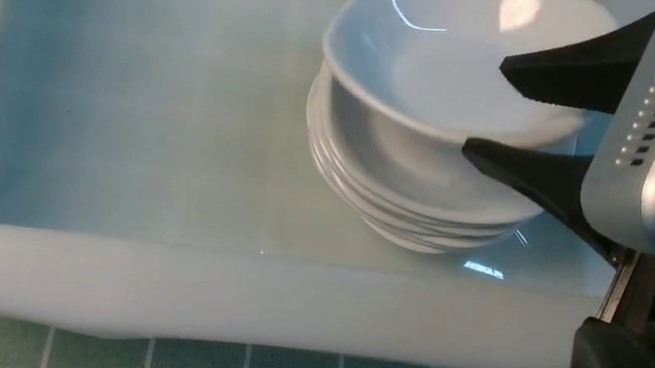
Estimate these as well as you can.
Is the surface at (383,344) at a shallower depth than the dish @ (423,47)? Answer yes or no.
Yes.

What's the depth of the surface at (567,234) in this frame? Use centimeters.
42.1

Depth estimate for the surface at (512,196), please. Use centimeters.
36.1

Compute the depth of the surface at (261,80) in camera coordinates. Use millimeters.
428

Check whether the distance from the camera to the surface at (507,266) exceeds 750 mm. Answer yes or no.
No.

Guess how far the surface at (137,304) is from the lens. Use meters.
0.240

